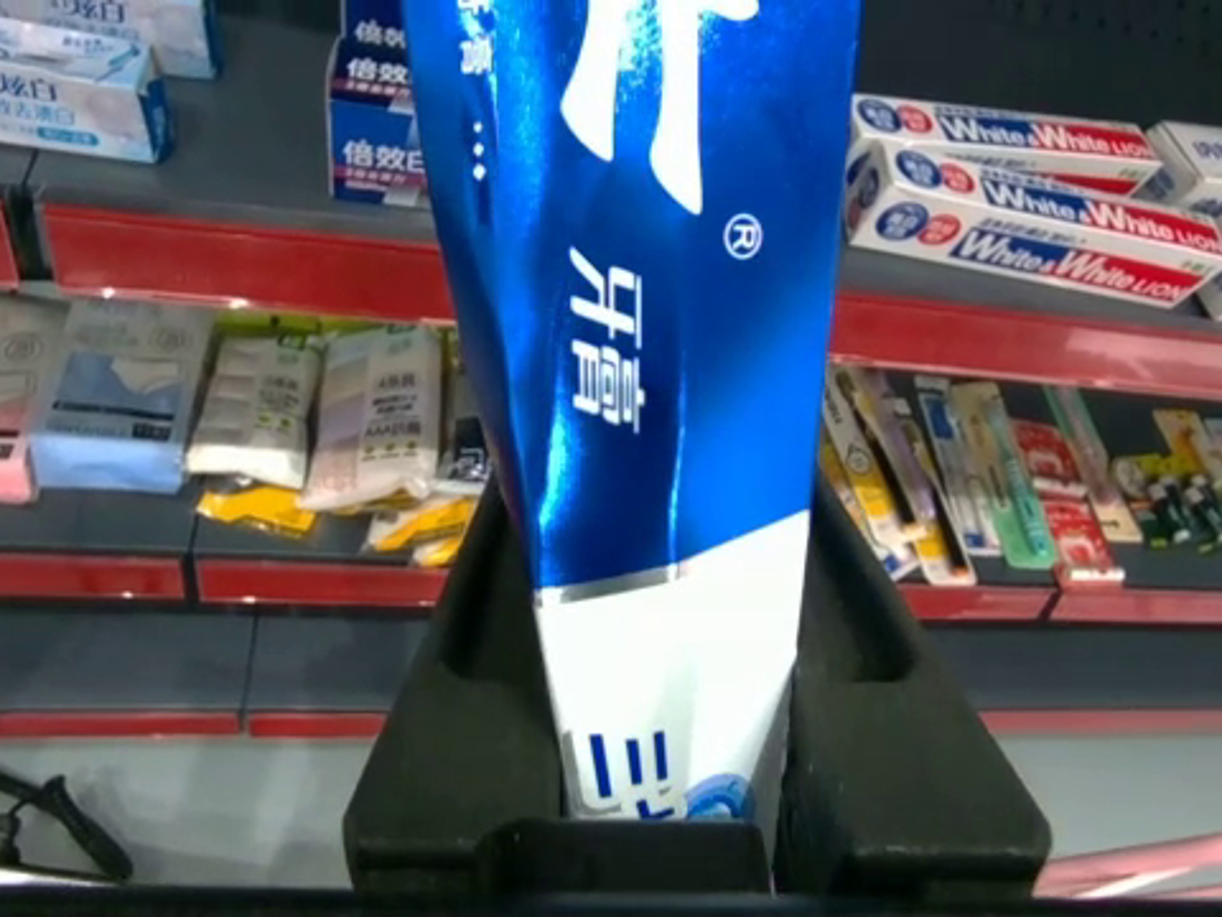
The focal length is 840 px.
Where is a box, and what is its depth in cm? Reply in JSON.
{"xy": [950, 212], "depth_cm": 43.8}
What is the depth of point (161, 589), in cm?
74.1
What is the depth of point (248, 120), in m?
0.409
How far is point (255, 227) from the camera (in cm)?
38.0
